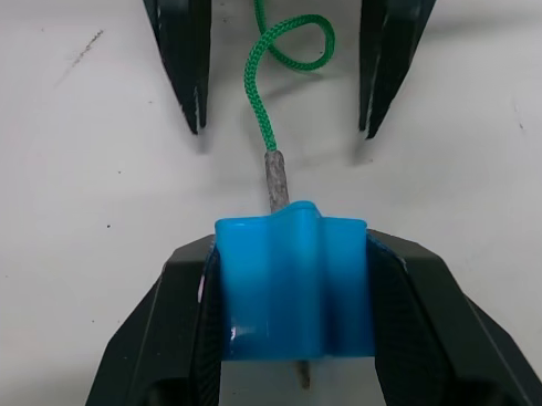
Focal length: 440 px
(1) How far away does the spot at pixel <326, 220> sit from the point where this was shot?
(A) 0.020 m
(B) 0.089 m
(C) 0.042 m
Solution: (B) 0.089 m
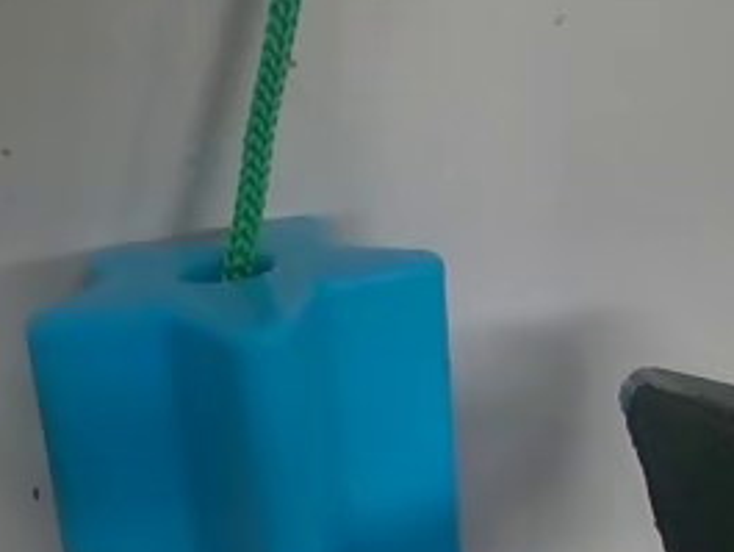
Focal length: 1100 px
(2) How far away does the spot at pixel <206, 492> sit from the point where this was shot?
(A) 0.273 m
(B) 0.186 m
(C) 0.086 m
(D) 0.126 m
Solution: (C) 0.086 m
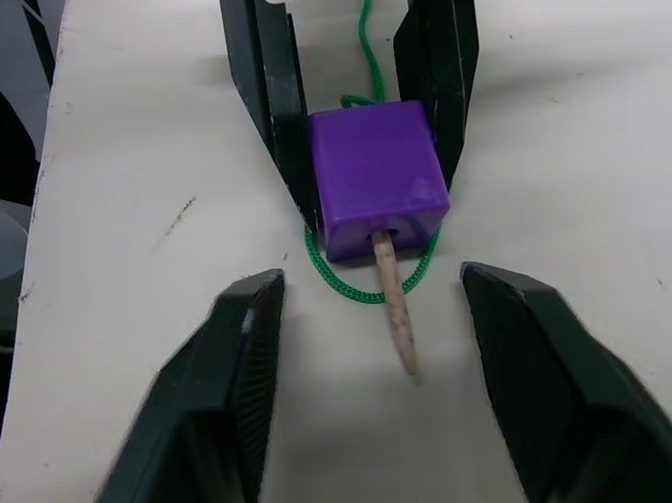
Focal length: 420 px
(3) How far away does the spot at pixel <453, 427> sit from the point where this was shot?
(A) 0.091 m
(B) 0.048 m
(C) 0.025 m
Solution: (A) 0.091 m
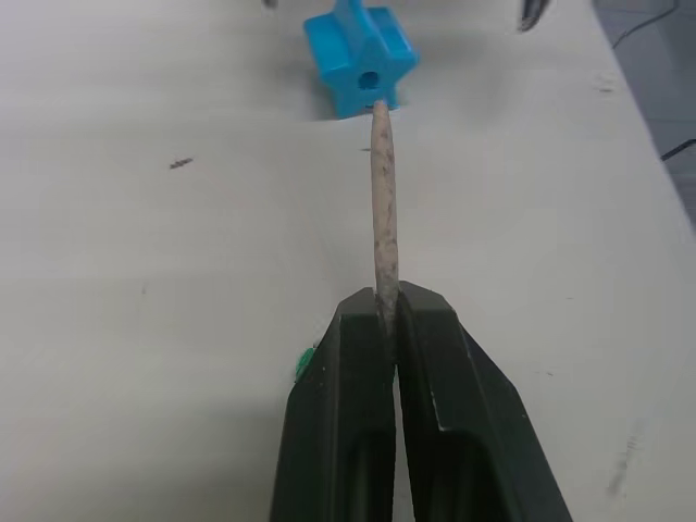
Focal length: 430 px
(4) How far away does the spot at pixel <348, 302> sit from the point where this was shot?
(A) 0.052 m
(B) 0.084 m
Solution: (B) 0.084 m
